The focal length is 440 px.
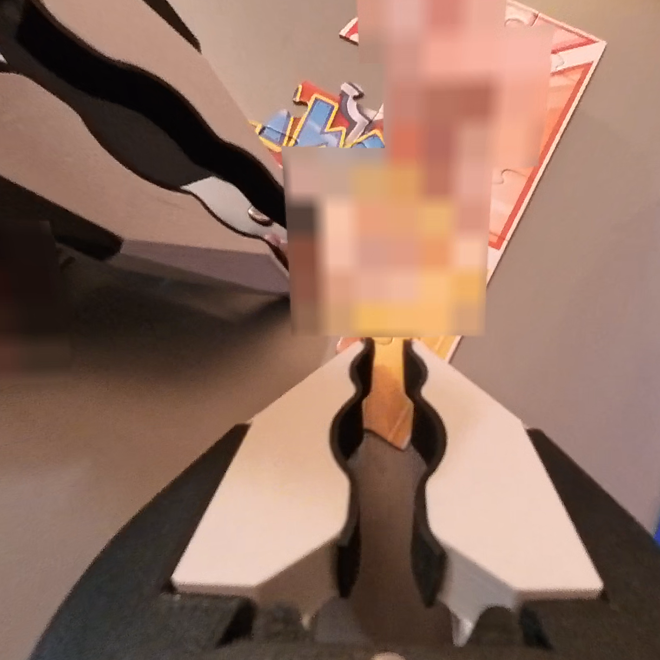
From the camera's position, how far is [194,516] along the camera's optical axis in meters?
0.074

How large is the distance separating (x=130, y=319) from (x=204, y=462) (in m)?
0.105

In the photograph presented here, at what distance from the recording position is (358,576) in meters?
0.133

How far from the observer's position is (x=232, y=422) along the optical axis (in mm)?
157

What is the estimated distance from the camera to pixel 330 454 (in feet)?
0.280

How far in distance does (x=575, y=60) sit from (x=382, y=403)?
0.653ft

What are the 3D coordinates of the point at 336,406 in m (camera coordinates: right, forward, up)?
(0.002, 0.100, -0.018)

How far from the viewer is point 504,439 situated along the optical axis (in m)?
0.085

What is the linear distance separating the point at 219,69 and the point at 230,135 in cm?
9.9

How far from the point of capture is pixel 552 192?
188mm

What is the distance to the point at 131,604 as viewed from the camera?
6.1 centimetres

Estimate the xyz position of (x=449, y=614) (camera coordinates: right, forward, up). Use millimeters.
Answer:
(38, 125, -92)

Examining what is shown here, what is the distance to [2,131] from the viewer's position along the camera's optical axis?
111 mm

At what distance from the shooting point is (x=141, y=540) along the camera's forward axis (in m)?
0.071

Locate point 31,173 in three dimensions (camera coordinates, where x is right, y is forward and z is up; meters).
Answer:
(-0.065, 0.113, 0.033)
